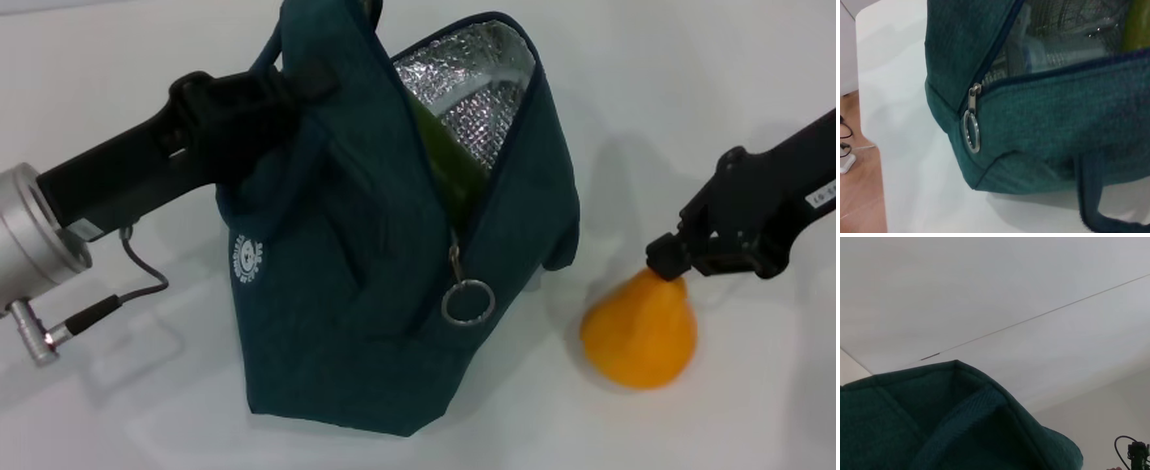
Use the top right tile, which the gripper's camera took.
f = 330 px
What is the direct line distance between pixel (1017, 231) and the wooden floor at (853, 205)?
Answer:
Between pixel (1017, 231) and the wooden floor at (853, 205), the distance is 1.235 m.
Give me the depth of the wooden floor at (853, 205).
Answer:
The wooden floor at (853, 205) is at a depth of 1.374 m.
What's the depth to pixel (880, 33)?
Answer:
Pixel (880, 33) has a depth from the camera of 0.638 m.
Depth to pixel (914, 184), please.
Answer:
The estimated depth of pixel (914, 184) from the camera is 0.388 m.
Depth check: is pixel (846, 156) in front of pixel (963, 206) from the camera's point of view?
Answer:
no
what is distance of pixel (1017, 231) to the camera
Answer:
The depth of pixel (1017, 231) is 0.316 m.
